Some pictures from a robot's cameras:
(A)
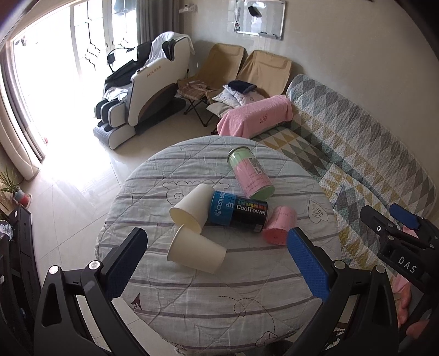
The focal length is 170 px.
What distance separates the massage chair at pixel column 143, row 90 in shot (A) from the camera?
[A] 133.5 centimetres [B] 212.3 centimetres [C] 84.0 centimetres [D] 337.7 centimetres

A

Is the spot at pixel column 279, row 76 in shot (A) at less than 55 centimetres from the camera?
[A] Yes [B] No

B

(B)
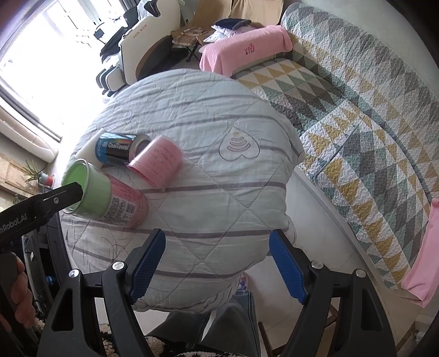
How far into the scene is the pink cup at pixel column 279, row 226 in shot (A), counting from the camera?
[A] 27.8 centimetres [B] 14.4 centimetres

A

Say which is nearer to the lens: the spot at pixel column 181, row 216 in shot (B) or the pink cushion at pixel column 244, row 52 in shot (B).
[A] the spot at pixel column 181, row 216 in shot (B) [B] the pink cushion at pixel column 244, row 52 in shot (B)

A

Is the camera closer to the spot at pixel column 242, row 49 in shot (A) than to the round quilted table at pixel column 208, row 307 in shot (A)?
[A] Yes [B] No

B

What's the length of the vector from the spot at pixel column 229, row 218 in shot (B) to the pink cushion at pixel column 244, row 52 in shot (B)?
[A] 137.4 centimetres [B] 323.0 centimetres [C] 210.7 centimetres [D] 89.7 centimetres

D

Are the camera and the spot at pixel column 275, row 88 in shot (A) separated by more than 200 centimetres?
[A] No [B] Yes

A

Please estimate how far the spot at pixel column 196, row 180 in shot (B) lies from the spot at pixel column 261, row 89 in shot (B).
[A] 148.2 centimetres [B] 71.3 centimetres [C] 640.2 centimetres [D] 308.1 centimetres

B

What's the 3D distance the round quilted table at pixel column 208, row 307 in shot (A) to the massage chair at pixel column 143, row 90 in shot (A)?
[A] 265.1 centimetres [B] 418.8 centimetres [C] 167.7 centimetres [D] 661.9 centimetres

C

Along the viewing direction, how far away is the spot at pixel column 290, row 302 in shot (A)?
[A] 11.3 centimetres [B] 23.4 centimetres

B

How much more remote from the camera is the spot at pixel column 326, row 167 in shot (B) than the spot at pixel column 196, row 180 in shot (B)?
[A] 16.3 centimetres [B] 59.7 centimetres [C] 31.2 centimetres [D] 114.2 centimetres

C

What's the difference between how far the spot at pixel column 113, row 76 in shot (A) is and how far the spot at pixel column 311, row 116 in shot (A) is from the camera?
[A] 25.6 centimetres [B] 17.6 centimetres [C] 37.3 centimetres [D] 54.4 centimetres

C

